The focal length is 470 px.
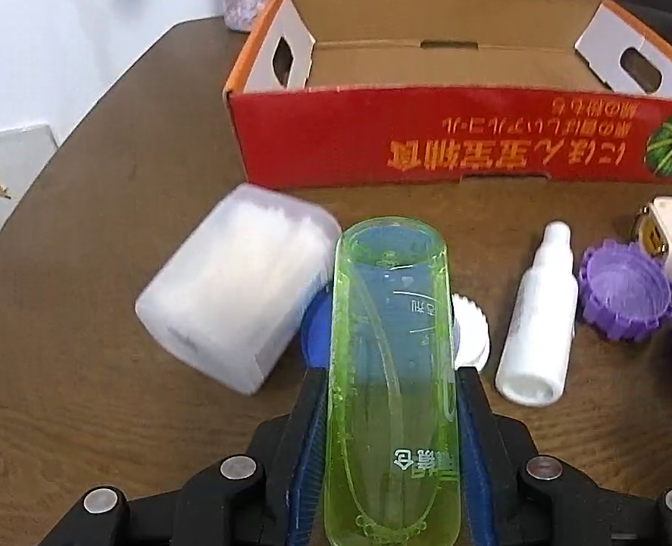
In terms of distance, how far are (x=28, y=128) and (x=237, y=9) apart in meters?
0.550

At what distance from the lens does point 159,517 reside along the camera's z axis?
6.9 cm

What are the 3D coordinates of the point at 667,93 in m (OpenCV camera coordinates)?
(0.251, -0.138, 0.273)

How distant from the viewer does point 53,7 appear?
54.6 cm

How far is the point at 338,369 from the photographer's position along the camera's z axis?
4.09 inches

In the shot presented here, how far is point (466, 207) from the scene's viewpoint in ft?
0.858

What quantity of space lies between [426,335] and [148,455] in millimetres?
145

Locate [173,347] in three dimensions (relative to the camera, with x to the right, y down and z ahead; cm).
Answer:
(-7.4, 3.4, 20.1)

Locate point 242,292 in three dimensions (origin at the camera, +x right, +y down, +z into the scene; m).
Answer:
(-0.038, 0.008, 0.189)

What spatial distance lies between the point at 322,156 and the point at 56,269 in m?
0.183

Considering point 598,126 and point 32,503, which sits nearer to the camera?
point 32,503

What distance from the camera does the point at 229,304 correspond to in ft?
0.608

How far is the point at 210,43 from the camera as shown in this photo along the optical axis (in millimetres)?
472

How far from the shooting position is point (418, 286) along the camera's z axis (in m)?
0.109

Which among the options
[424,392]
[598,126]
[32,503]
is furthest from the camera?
[598,126]

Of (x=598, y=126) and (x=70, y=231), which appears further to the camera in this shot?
(x=70, y=231)

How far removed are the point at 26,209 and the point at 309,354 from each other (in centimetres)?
27.4

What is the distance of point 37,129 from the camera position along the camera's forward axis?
0.724 metres

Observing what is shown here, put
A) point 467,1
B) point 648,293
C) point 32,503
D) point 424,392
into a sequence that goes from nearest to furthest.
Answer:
point 424,392 → point 32,503 → point 648,293 → point 467,1

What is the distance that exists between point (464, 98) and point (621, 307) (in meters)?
0.133

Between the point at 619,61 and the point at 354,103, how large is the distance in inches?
11.07

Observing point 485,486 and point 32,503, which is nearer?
point 485,486

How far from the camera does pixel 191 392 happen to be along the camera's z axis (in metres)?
0.200
